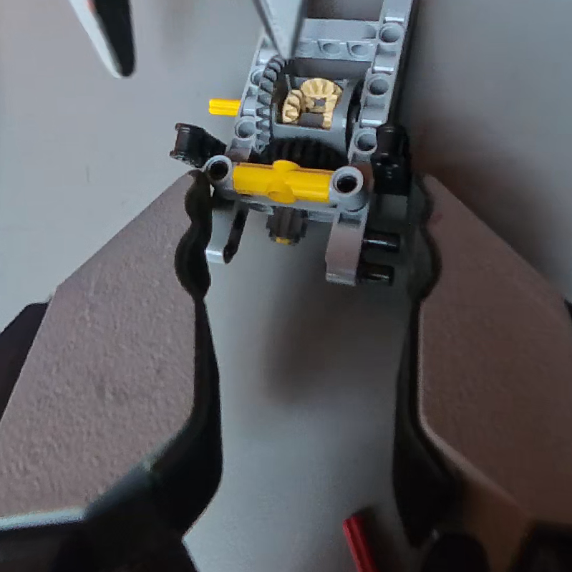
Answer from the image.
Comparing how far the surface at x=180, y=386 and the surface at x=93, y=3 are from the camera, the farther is the surface at x=93, y=3.
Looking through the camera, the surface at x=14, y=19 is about 20.5cm away.
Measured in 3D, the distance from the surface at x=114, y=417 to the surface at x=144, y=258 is 3.5cm.
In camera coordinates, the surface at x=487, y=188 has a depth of 14.5cm.
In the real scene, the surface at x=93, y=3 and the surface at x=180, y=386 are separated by 10.1cm, point to point.
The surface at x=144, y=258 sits 10.4cm from the camera.
